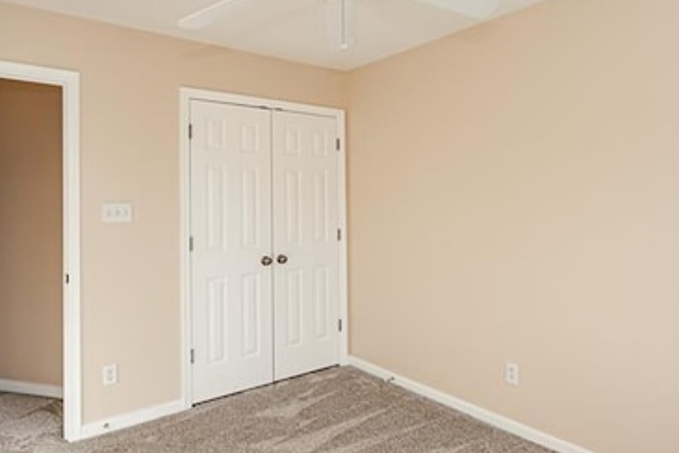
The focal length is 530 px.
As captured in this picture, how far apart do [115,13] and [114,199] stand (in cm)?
104

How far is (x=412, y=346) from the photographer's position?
3662 mm

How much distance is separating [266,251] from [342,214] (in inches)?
28.1

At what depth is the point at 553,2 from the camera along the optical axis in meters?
2.65

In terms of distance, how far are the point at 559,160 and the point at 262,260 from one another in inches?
82.0

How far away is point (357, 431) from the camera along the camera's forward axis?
306 cm

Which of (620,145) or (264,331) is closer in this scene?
(620,145)

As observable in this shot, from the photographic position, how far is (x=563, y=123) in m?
2.66

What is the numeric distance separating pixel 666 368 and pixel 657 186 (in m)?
0.80

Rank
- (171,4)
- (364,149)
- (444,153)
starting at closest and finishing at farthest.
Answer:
(171,4), (444,153), (364,149)

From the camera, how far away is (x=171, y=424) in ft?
10.5

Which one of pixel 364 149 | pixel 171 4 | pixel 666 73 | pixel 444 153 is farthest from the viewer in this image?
pixel 364 149

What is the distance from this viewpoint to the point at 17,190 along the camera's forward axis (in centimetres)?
375

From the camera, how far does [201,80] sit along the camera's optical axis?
343 centimetres

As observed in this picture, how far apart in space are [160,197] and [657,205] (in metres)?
2.71

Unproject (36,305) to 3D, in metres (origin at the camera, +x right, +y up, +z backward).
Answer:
(-2.05, -0.53, -3.71)

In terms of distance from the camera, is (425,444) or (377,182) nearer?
(425,444)

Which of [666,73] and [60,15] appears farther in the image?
[60,15]

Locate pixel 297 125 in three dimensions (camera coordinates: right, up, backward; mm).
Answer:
(-298, 750, -3895)

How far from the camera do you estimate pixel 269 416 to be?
3284 mm

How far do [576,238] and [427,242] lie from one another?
1.07m

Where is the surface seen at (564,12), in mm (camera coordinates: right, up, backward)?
(1149, 1090, -2606)

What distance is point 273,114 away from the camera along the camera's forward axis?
3.78m
